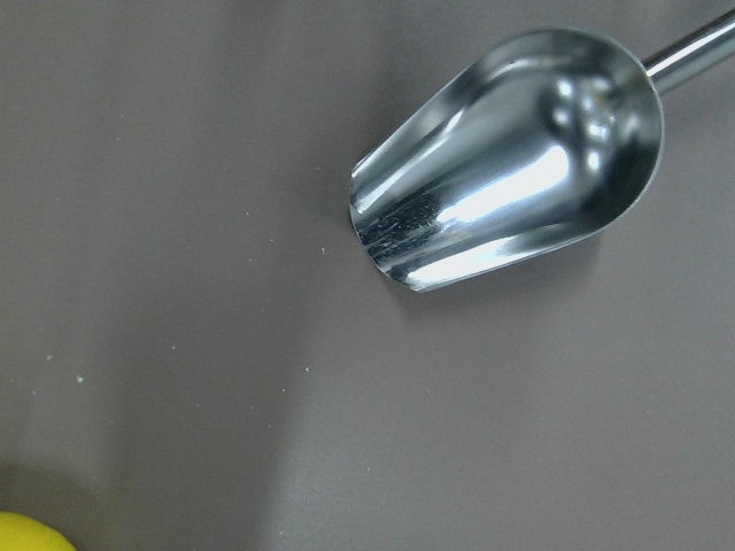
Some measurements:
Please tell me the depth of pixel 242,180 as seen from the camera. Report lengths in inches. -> 11.0 in
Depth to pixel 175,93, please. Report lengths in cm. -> 27.8 cm
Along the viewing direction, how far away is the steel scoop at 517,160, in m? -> 0.260 m
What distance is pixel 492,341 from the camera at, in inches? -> 11.0 in
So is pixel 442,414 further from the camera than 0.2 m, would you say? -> yes
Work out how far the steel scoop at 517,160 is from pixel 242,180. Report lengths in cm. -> 14.0 cm
